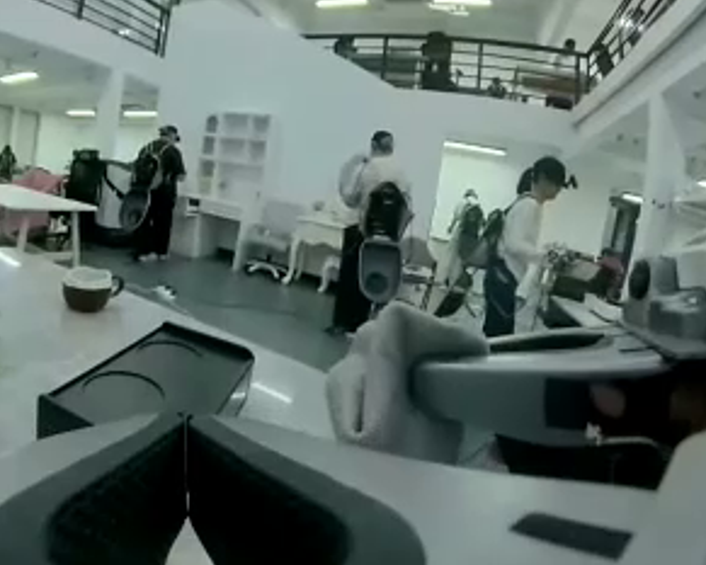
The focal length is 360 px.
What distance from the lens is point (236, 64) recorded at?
151.33 inches

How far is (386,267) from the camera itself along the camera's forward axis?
3.015 m

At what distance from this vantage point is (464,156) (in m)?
4.882

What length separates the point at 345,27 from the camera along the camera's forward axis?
198.92 inches

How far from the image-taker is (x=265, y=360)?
63.1 cm

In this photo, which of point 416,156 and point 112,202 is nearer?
point 112,202

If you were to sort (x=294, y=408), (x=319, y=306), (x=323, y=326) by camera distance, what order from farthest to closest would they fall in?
(x=319, y=306) → (x=323, y=326) → (x=294, y=408)

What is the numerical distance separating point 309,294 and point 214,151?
6.539ft

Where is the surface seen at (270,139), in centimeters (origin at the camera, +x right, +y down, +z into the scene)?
(-83.1, -159.1, 388.1)

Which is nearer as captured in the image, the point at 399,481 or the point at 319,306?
the point at 399,481

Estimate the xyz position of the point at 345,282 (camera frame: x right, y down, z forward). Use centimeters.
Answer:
(-5.8, 0.1, 321.6)

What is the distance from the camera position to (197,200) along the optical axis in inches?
148.30

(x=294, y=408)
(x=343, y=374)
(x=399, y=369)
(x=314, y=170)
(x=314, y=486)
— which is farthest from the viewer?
(x=314, y=170)

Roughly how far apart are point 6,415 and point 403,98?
4554 mm

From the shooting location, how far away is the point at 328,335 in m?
2.963

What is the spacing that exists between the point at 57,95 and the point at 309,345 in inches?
192.20

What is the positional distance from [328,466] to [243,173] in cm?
424.8

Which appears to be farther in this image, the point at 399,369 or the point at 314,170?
the point at 314,170

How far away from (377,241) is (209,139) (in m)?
2.445

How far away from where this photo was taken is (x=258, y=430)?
0.101 meters

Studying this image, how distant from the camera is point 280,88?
3.890 meters

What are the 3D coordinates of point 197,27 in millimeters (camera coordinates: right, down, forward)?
(-1721, -3324, 3807)

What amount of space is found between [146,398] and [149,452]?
0.945ft
